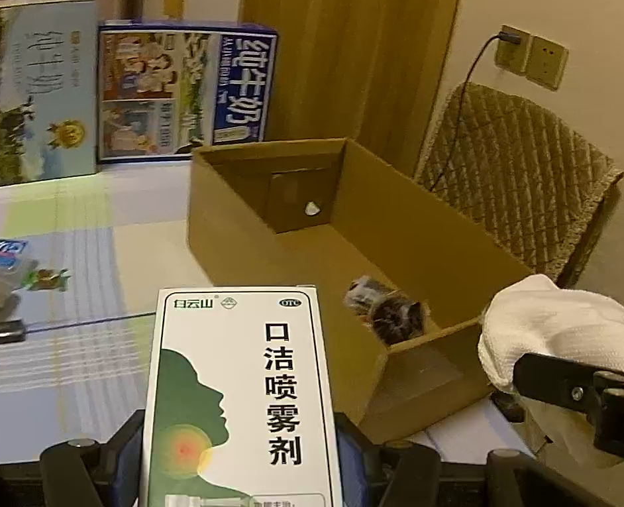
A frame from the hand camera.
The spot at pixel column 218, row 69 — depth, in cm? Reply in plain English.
The estimated depth of the spot at pixel column 218, row 69 from the camera is 72.2 cm.
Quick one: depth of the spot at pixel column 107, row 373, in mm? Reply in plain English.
Along the camera's viewing axis, the spot at pixel column 107, row 373 is 398 mm out.
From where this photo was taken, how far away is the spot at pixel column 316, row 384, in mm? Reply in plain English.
The distance from the camera to the spot at pixel column 316, row 384 is 140 mm.
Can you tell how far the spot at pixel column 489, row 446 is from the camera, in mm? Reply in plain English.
Looking through the camera, the spot at pixel column 489, row 446 is about 409 mm away.
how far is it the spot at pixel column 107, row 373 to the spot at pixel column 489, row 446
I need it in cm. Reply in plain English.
The spot at pixel column 107, row 373 and the spot at pixel column 489, row 446 sit about 35.2 cm from each other.
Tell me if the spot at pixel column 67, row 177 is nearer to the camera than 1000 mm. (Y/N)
Y
